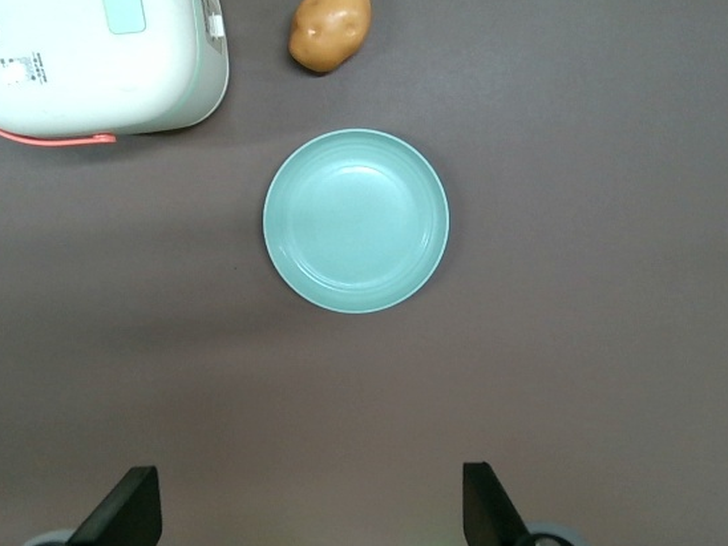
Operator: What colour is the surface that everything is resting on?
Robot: Greyish brown
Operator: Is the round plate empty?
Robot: Yes, there is nothing on the plate.
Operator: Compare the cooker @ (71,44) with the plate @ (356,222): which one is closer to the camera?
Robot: cooker
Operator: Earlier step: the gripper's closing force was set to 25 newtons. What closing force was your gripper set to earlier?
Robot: My gripper's closing force was set to 25 newtons.
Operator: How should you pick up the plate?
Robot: Grip it gently by the rim
